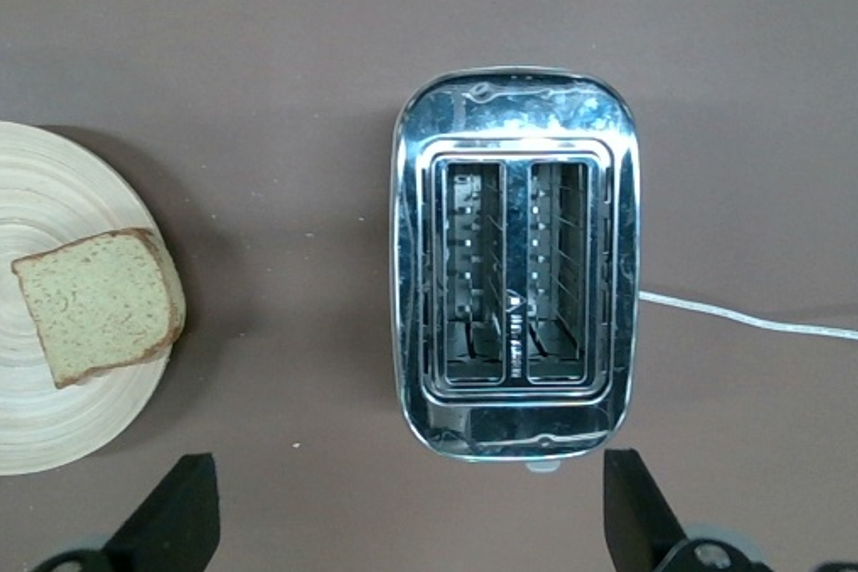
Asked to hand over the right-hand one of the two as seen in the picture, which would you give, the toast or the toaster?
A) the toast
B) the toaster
B
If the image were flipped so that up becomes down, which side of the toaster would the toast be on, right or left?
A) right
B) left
B
